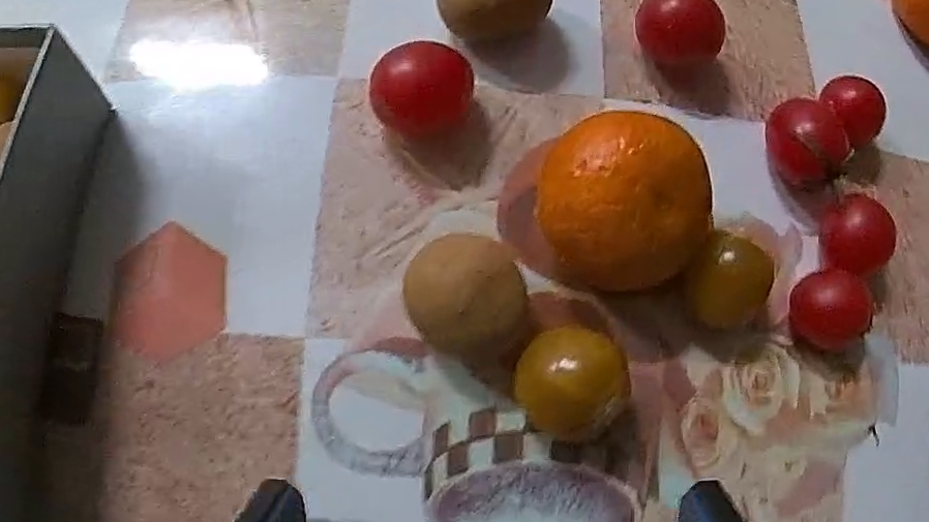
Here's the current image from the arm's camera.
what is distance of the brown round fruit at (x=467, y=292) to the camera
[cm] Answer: 11.8 cm.
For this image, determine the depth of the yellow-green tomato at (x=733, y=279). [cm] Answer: 12.8 cm.
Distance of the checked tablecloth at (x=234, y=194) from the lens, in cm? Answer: 13.7 cm.
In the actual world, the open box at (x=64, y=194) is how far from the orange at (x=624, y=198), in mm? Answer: 124 mm.
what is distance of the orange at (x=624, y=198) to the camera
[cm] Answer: 11.3 cm.
